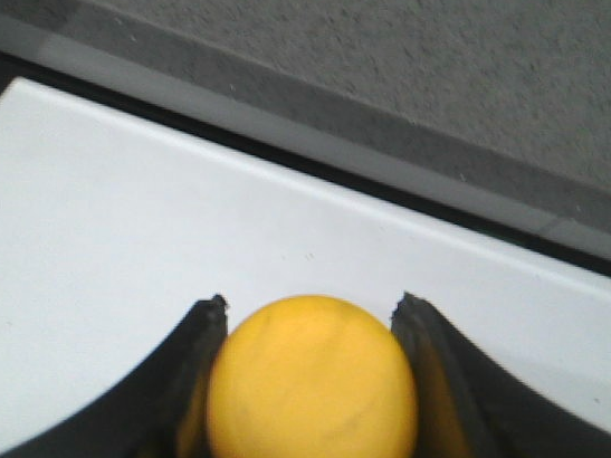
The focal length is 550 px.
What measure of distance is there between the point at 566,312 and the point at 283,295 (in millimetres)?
213

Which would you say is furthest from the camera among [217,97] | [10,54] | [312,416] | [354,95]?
[10,54]

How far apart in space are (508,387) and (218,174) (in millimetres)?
333

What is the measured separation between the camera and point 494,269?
41.2 centimetres

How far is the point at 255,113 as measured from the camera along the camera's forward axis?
37.3cm

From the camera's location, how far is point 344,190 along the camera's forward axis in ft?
1.37

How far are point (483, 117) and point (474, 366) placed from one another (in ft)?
0.95

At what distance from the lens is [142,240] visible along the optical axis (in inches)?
14.23

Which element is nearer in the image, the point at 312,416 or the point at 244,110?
the point at 312,416

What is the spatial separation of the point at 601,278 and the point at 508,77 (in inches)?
7.02

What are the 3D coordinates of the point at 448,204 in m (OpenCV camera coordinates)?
(0.110, -0.019, 0.422)

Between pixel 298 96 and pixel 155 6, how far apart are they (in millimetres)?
102

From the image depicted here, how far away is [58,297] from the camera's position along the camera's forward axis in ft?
1.09

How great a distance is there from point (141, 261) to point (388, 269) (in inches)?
6.66

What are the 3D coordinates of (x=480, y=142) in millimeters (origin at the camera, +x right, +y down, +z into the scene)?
(109, -54, 338)

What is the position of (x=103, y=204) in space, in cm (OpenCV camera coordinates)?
(-13.5, -1.6, 36.7)

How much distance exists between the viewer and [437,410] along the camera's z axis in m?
0.09

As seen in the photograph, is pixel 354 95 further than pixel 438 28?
No

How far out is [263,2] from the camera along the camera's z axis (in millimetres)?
354

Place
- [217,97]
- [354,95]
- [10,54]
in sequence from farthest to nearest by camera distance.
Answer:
[10,54] > [217,97] > [354,95]

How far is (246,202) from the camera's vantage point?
0.39 m

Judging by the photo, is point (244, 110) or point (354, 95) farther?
point (244, 110)

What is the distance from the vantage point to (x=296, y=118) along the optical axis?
14.42 inches
